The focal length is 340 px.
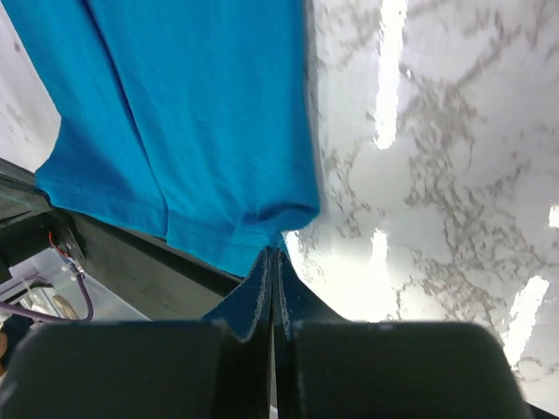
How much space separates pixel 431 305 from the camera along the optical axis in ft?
0.47

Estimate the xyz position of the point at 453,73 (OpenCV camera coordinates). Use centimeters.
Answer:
(5.1, -4.0, 9.8)

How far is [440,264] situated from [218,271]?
0.565 ft

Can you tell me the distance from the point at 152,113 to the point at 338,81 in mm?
115

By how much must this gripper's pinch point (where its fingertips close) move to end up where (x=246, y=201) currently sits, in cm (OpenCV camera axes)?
(-1.4, -2.5, 2.9)

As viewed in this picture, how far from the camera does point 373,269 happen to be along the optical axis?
0.510 feet

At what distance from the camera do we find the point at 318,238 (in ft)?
0.55

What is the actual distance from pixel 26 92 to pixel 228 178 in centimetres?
25.3

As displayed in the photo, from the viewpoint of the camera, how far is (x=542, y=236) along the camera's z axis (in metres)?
0.10

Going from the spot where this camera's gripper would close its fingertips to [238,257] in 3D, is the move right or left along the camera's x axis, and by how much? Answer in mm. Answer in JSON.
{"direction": "left", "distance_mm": 21}

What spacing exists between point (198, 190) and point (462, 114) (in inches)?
5.59

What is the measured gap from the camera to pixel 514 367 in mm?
135

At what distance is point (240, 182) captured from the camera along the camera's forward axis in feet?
0.57

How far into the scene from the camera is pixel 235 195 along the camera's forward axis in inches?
7.15

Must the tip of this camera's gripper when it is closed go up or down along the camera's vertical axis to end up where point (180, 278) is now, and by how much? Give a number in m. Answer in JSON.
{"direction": "down", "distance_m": 0.038}

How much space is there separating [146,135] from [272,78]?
0.10 metres

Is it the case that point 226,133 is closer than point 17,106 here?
Yes

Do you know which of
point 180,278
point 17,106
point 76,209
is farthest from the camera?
point 17,106

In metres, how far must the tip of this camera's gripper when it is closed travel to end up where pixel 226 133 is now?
0.06

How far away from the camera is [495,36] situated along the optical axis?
0.290 feet

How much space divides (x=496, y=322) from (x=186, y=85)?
167 mm

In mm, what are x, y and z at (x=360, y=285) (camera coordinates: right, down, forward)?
(40, 37, 166)

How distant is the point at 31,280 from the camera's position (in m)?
0.75

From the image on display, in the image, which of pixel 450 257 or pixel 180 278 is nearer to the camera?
pixel 450 257

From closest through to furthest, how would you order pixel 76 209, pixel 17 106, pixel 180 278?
1. pixel 76 209
2. pixel 180 278
3. pixel 17 106

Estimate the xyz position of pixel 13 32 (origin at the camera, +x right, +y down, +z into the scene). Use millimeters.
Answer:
(-202, -136, 259)

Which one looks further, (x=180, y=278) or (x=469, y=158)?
(x=180, y=278)
